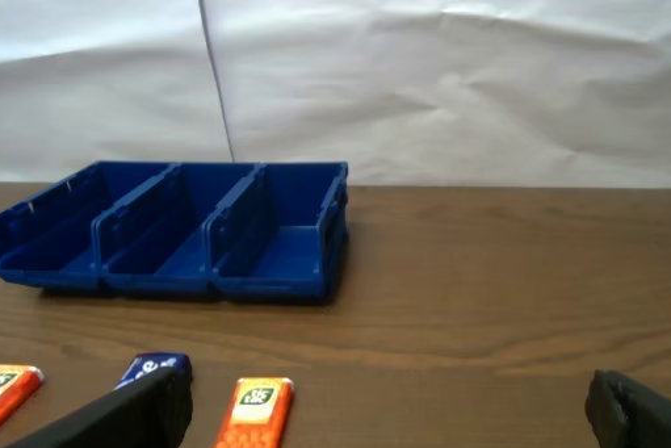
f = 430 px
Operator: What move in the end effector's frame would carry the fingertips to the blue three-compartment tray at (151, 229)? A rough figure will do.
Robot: The gripper should go 10 inches to the left, 5 inches down and 12 inches forward.
